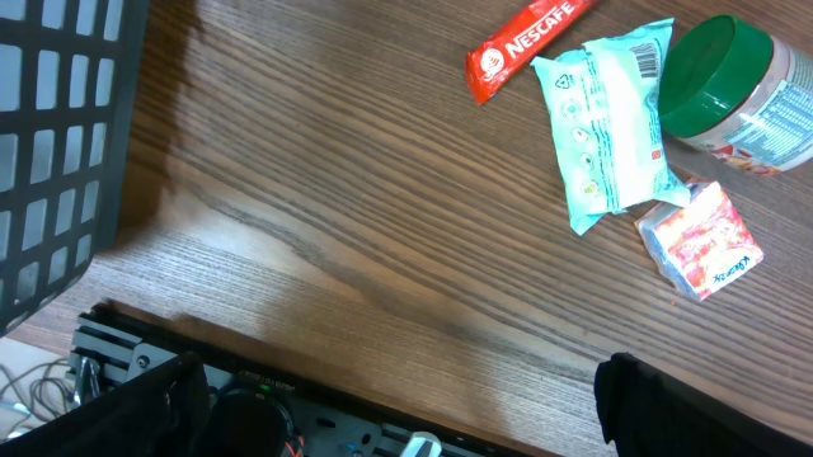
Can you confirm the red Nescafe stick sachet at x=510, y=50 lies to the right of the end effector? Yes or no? yes
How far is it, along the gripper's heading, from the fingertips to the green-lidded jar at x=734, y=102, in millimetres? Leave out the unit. 158
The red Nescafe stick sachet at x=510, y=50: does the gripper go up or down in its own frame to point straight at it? up
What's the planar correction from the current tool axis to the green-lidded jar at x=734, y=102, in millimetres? right: 178, then up: 37
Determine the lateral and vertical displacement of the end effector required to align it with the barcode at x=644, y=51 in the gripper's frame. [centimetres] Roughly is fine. right: 14, then up: 6
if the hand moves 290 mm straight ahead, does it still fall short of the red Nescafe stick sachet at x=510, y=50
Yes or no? no
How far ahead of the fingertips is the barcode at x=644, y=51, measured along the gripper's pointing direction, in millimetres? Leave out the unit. 195
